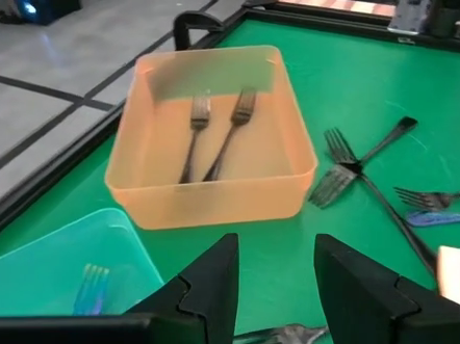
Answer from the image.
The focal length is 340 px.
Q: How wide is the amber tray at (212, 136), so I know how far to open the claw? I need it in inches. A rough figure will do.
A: Roughly 8 in.
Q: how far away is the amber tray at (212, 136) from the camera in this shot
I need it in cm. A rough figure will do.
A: Roughly 43 cm.
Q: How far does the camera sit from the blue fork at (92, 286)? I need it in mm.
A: Roughly 280 mm.
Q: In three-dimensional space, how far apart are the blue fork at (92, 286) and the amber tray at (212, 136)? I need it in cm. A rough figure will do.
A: Roughly 23 cm.
